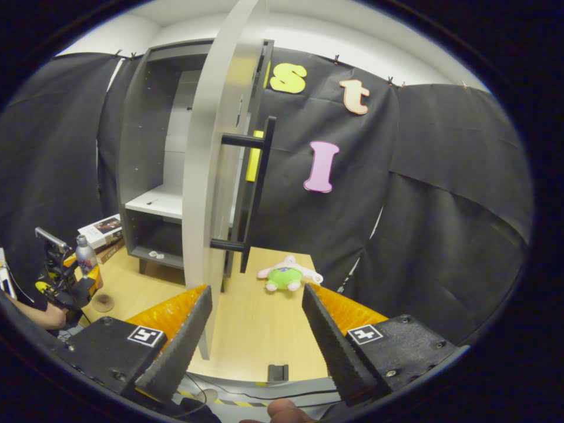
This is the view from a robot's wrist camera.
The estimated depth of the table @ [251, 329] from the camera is 468 millimetres.
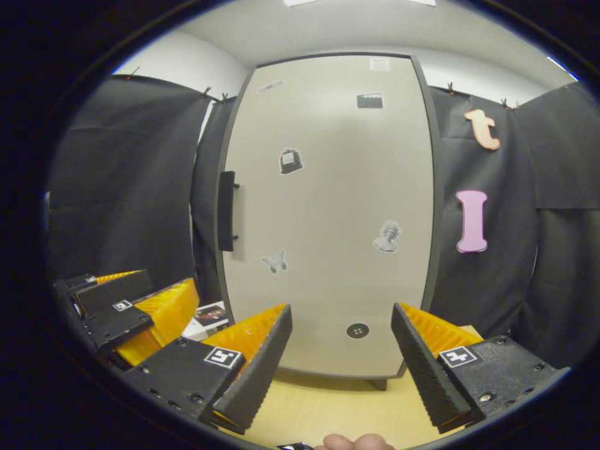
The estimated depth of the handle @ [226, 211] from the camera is 340 millimetres.
